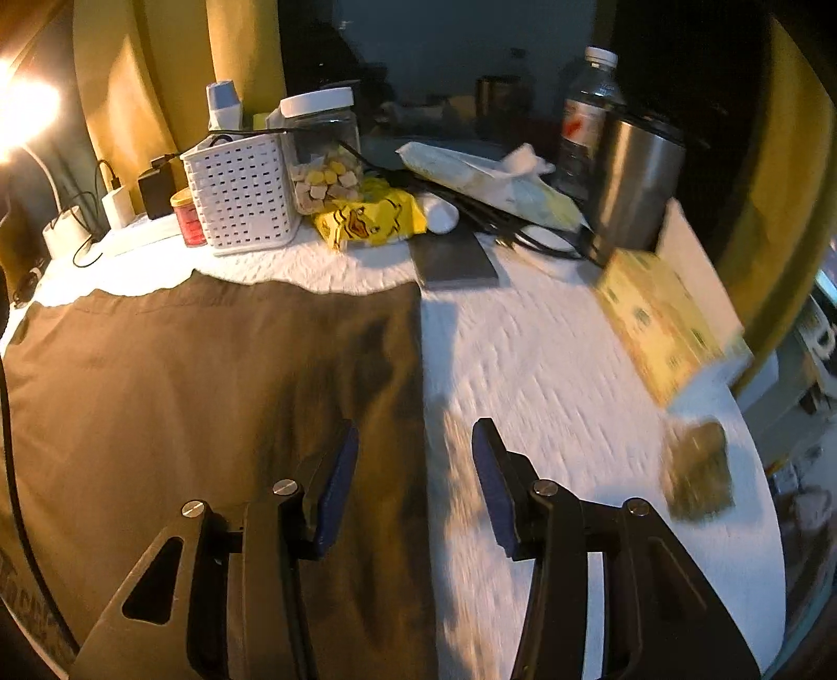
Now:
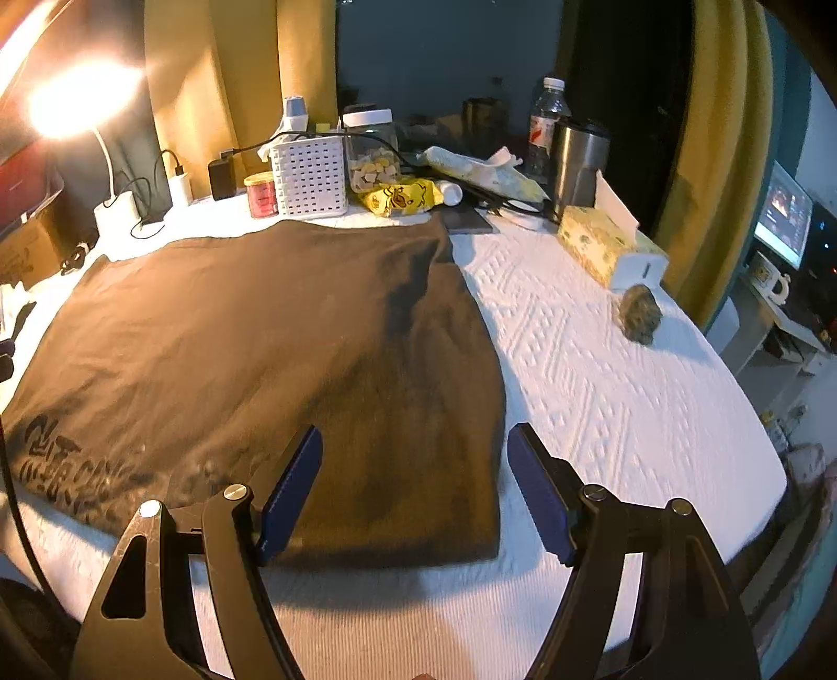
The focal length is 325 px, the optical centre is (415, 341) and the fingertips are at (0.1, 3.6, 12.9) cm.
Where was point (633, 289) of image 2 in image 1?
[702, 430]
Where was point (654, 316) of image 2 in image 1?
[723, 503]
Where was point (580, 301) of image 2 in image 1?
[618, 443]
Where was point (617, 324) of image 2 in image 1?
[665, 491]
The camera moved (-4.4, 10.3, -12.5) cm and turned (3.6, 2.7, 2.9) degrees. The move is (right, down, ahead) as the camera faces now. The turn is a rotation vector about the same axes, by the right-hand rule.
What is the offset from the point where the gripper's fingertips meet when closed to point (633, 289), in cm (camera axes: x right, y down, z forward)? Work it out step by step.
Same point in image 1: (702, 430)
Lens distortion: too large to triangulate
Depth by eye ≈ 25.6 cm
Right of the camera ≈ 20.9 cm
Down from the camera ≈ -5.1 cm
From the fingertips = (right, down, depth) - fingertips = (20.9, -5.1, 25.6) - (0.1, 3.6, 12.9) = (20.8, -8.7, 12.7) cm
Between the fingers? no
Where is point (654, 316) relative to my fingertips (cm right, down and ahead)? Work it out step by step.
Same point in image 1: (723, 503)
Lens distortion: too large to triangulate
Depth by eye ≈ 22.0 cm
Right of the camera ≈ 20.3 cm
Down from the camera ≈ -2.1 cm
From the fingertips = (right, down, depth) - fingertips = (20.3, -2.1, 22.0) - (0.1, 3.6, 12.9) = (20.2, -5.7, 9.1) cm
Between the fingers? no
